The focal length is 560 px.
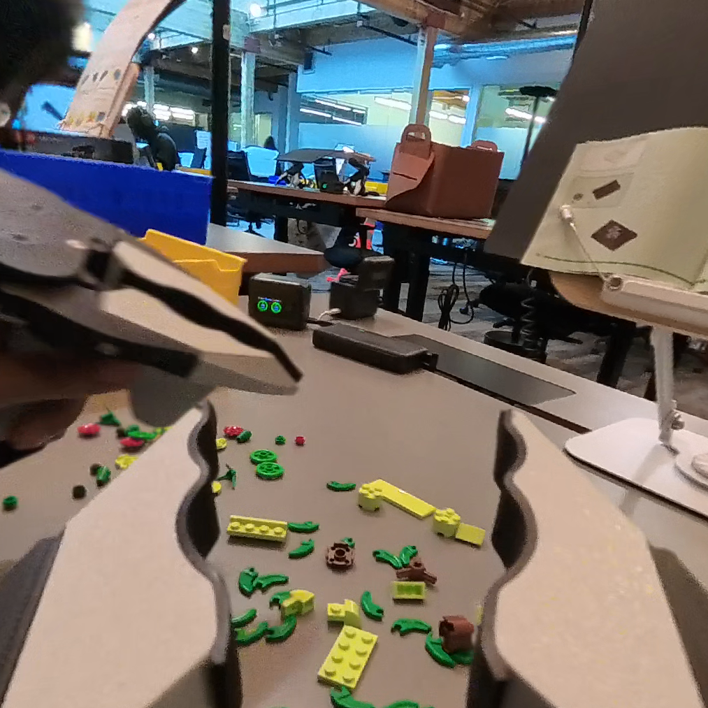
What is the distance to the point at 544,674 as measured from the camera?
6.2cm

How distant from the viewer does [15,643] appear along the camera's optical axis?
0.219 feet

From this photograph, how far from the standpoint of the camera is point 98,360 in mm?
237

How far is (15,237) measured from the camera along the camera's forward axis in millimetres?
216

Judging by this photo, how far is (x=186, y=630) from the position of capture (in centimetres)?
6.9

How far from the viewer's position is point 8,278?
202 millimetres

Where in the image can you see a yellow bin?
(196,258)

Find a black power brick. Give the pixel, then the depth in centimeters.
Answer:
[374,346], 64.1 centimeters

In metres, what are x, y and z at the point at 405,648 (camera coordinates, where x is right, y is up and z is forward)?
(0.023, -0.134, 0.231)

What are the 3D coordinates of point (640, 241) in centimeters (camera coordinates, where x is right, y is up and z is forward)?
(19.9, 7.1, 40.9)

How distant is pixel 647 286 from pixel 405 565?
25.0cm

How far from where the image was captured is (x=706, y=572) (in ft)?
1.034

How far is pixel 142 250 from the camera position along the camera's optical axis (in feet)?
0.908
